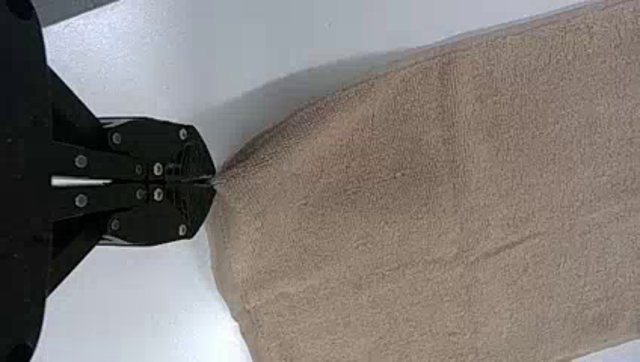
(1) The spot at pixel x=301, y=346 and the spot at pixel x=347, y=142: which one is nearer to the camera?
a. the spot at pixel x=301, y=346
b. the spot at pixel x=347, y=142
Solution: b
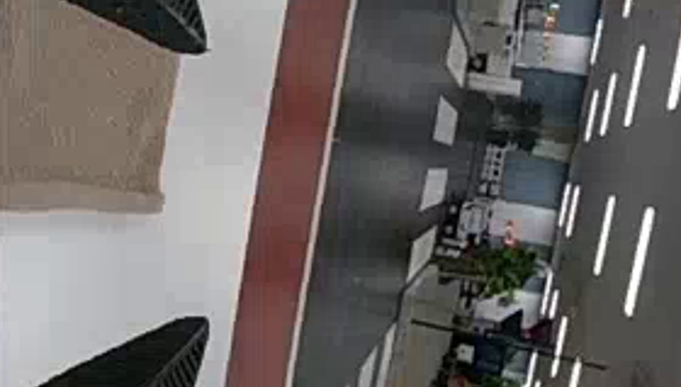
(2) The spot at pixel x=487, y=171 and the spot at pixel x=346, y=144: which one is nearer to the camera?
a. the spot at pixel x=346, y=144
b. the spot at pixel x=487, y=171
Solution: a
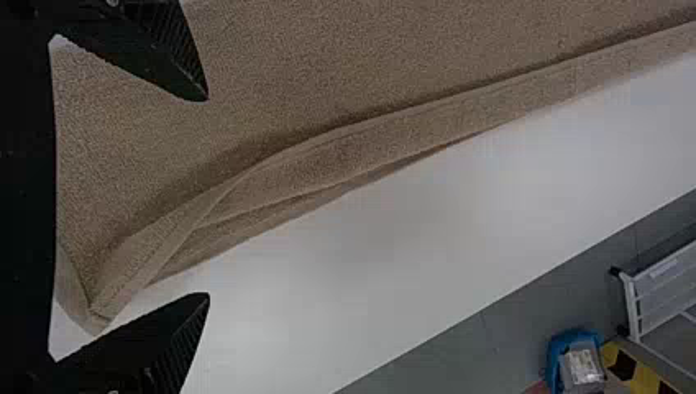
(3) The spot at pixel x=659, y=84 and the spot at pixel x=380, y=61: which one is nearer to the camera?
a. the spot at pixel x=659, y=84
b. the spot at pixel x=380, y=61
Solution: b
